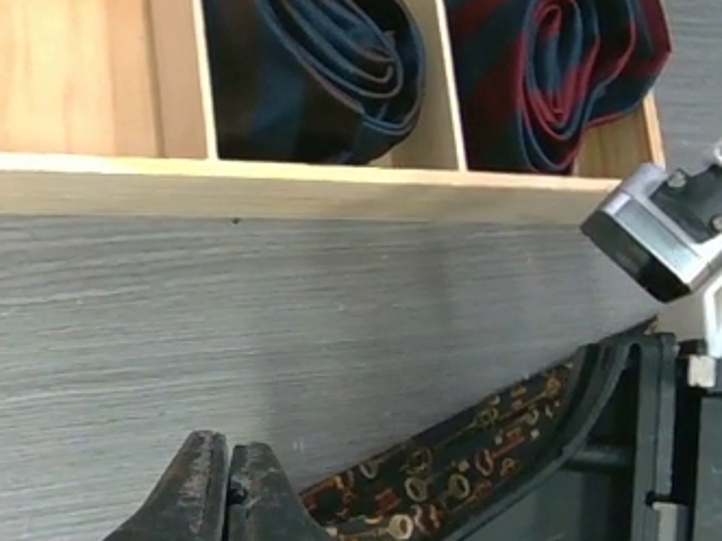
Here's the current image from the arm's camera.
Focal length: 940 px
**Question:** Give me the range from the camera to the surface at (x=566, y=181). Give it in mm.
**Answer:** About 411 mm

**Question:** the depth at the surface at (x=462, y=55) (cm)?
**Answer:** About 40.2 cm

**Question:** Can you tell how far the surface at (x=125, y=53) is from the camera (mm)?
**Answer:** About 372 mm

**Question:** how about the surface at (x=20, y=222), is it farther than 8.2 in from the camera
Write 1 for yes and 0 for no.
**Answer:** 1

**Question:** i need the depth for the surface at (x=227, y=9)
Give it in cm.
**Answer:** About 33.5 cm

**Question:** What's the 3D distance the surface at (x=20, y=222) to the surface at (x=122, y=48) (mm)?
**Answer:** About 84 mm

